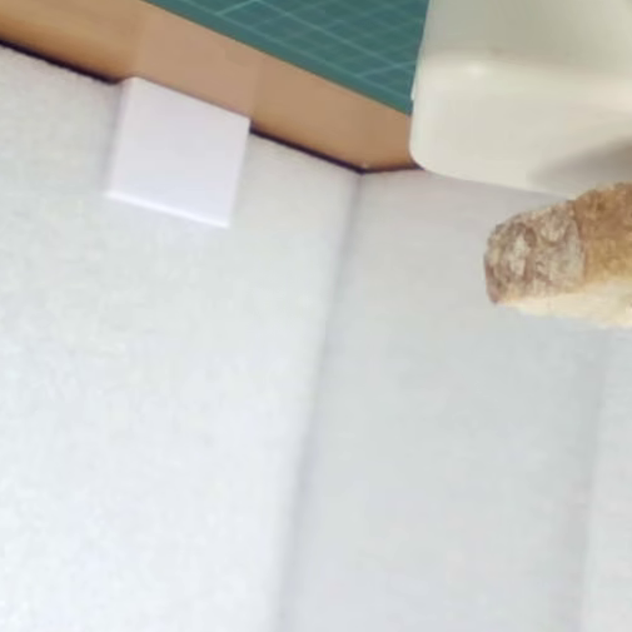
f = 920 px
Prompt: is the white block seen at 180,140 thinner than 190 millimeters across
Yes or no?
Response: yes

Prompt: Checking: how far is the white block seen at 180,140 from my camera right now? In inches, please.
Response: around 21.7 inches

